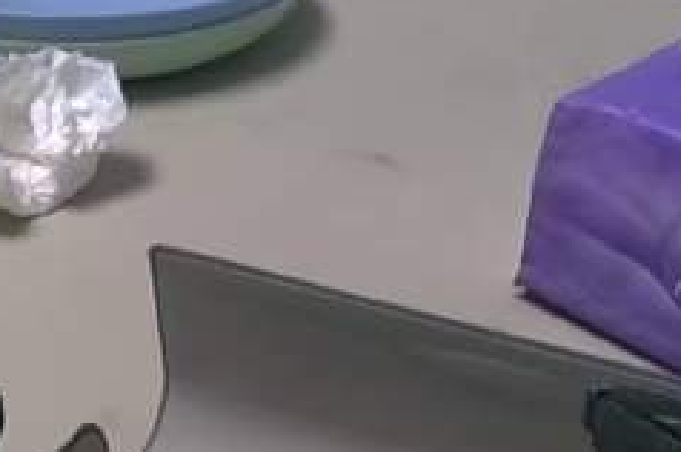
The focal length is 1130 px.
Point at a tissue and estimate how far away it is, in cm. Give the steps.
Pixel: (10, 133)
Opposite edges: (13, 56), (18, 216)
Size in pixels = sqrt((18 - 13)^2 + (216 - 56)^2) = 160 px
Actual size: about 5.3 cm
Distance = focal length * actual size / size in pixels = 1130 * 5.3 / 160 = 37.4 cm
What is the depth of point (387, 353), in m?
0.240
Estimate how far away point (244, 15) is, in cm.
44.6
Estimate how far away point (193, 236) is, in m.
0.362
